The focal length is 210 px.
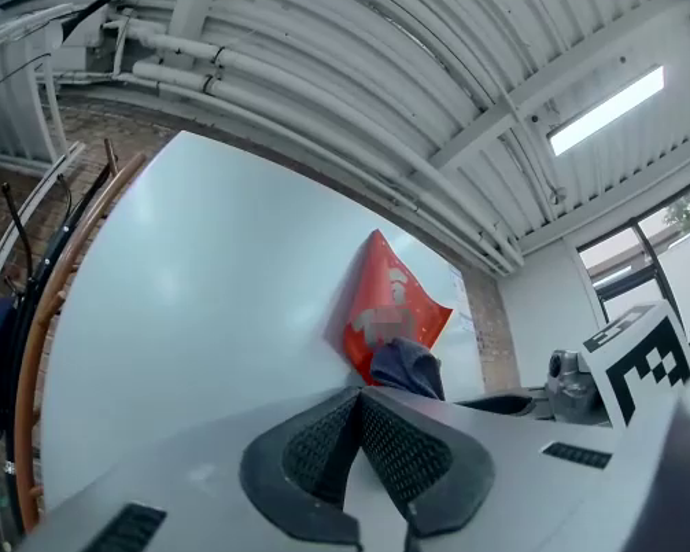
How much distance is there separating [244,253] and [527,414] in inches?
9.60

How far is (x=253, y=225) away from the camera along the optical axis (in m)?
0.171

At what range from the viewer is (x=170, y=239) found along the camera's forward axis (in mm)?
128

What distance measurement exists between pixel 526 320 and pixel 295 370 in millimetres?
3046

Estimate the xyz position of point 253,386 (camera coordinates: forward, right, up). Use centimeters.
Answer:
(12.2, -6.2, -7.3)

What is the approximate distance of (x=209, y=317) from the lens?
0.409ft

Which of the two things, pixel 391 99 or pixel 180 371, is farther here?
pixel 391 99

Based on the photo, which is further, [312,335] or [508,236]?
[508,236]

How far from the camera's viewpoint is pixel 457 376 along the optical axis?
253 mm

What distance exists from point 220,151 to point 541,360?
3134 millimetres

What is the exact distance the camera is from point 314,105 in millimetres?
1131

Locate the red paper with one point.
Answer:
(386, 315)

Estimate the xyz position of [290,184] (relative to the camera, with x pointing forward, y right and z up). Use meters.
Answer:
(0.214, -0.060, 0.099)

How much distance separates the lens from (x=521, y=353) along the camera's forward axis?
1.987 metres

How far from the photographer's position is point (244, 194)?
17.8 centimetres

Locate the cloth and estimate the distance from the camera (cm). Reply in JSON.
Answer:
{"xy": [406, 364], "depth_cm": 13.3}

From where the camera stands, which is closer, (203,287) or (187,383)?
(187,383)

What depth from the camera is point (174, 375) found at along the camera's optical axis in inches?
3.89

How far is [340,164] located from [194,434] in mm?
1322
